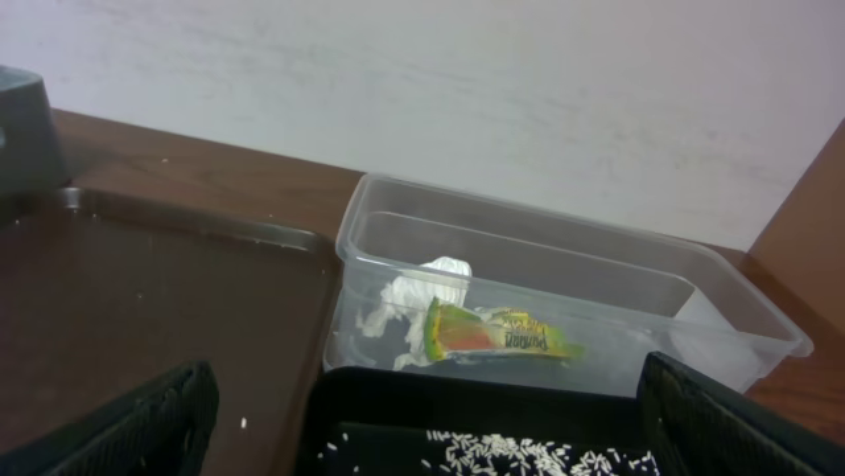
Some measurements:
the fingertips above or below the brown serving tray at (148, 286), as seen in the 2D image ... below
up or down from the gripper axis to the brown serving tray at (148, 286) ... down
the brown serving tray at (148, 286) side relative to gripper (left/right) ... left
